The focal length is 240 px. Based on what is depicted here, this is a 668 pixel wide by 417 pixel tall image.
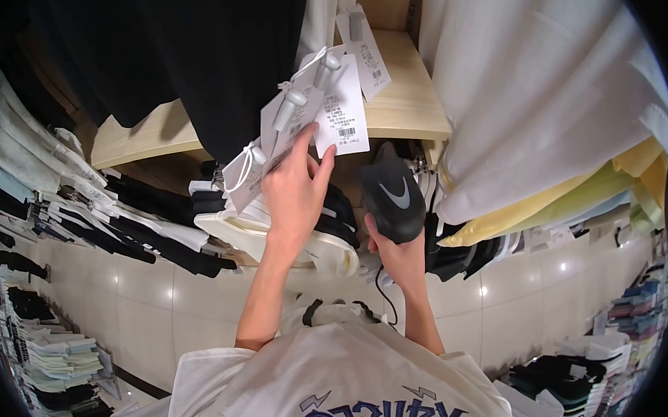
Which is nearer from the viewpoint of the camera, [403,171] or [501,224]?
[501,224]

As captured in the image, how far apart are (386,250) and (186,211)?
0.70 m

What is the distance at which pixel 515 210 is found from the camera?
0.573 ft

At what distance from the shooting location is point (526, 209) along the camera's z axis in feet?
0.53

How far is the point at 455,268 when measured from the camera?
2.675ft

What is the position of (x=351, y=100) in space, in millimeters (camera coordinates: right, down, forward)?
(23, -139, 280)

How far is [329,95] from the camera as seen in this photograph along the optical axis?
0.909 ft

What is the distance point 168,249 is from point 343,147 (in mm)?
719

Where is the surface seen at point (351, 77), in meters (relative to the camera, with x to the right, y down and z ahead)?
(0.023, -0.162, 0.258)

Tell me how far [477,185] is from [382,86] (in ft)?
0.72

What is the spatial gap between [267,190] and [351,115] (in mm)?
147

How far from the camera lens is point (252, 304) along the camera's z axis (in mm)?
335

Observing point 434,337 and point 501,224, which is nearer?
point 501,224

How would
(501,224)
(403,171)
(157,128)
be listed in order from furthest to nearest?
(157,128) → (403,171) → (501,224)

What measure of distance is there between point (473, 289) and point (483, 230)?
5.047 ft

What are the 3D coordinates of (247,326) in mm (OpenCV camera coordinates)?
(-143, 198, 337)

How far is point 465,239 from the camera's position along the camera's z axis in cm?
29.2

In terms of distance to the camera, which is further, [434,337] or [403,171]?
[434,337]

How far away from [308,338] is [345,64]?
0.41m

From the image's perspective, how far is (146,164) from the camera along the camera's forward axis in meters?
0.98

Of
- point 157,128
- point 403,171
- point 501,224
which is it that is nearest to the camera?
point 501,224

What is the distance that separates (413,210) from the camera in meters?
0.27

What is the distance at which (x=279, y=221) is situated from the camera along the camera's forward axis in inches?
11.62
